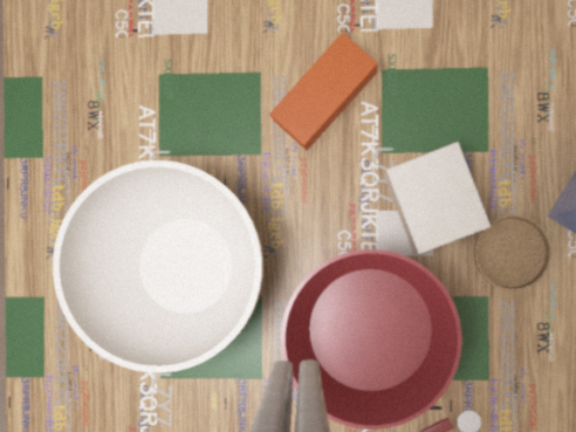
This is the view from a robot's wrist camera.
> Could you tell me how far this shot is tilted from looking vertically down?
9 deg.
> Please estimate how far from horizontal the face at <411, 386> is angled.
78 deg.
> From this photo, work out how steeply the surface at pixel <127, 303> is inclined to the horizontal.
53 deg.
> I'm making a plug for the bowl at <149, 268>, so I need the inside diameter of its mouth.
15.9 cm.
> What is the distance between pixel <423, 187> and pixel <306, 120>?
12.1 cm.
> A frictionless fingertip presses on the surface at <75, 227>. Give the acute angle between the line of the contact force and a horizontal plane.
7 deg.
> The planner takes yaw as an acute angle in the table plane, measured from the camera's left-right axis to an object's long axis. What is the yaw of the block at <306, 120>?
47 deg.
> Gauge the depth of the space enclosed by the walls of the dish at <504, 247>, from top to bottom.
1.0 cm.
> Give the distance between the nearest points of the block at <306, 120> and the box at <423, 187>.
7.0 cm.
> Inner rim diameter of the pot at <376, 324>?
13.8 cm.
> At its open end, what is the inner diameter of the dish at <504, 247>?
6.4 cm.
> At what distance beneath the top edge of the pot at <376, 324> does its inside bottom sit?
6.7 cm.
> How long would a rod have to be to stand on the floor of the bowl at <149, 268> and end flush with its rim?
7.6 cm.
